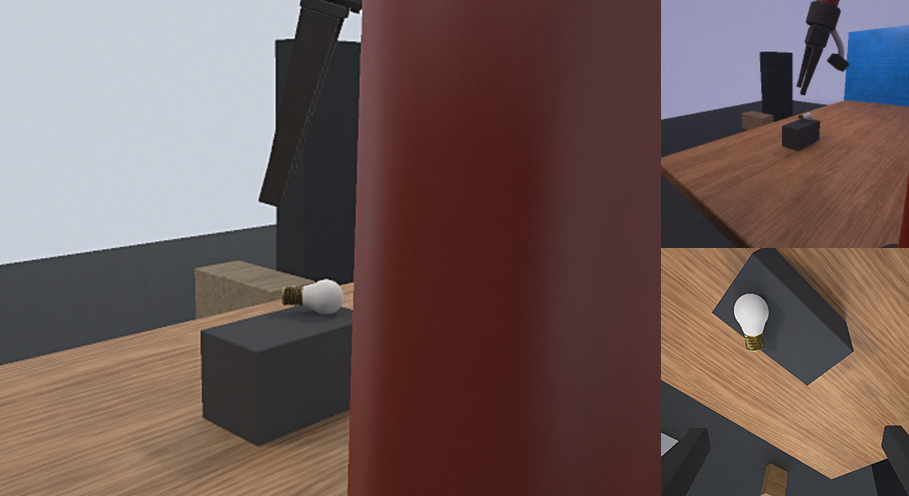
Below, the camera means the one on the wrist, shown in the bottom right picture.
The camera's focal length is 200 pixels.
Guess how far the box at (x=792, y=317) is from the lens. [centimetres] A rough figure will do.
Close to 16 cm.

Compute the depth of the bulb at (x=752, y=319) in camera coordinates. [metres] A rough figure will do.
0.14 m from the camera.

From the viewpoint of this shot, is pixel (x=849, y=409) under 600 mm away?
yes

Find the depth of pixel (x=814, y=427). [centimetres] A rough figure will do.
About 33 cm.

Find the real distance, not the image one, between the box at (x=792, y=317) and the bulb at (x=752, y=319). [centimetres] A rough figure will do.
Estimated: 3 cm.

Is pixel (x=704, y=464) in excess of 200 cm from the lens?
yes

